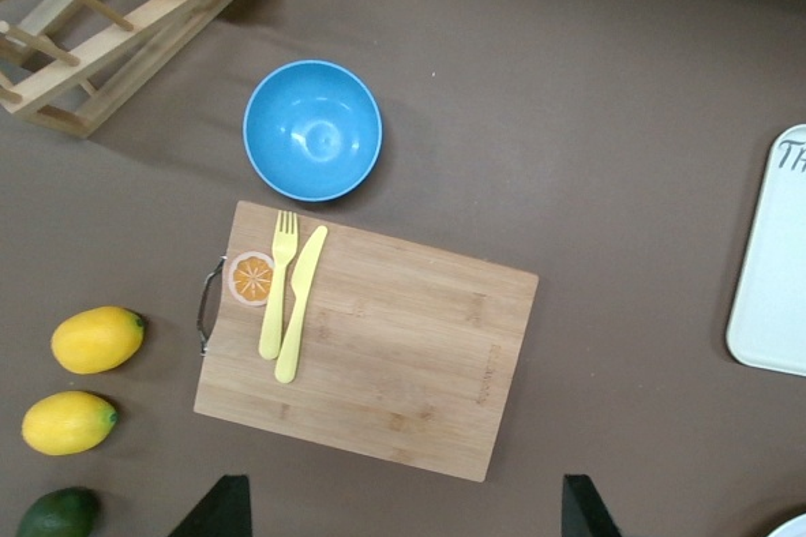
Input: After a 10 inches push forward along its pointing axis, is the end effector still shy of the orange near (250, 274)? (Y/N)
Output: Y
Input: How far ahead of the fingertips is the cutting board near (413, 327), measured along the gripper's pointing direction?
Output: ~15.9 inches
Input: On the wrist camera, does the arm need to shift up or down to be pointed dead at the yellow knife near (304, 270)?
Output: up
